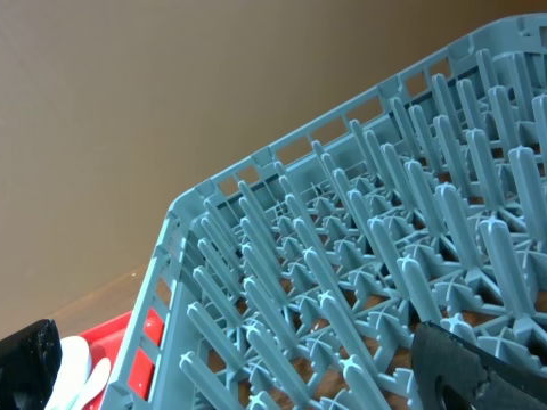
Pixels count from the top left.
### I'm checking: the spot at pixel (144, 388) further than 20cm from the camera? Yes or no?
Yes

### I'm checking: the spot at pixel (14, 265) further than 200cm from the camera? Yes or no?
No

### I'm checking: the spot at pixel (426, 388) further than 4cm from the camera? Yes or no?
Yes

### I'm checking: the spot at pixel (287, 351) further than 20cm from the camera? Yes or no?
Yes

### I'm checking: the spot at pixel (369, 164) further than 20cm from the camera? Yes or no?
Yes

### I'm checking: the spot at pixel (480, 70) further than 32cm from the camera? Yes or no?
Yes

